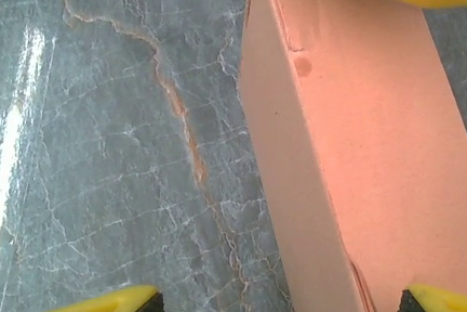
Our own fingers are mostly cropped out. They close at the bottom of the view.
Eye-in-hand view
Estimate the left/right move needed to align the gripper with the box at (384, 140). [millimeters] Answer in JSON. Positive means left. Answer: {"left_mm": -26}
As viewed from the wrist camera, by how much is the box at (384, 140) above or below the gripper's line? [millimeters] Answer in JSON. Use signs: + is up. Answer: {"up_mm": 27}
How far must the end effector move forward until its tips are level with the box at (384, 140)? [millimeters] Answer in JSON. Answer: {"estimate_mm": 29}
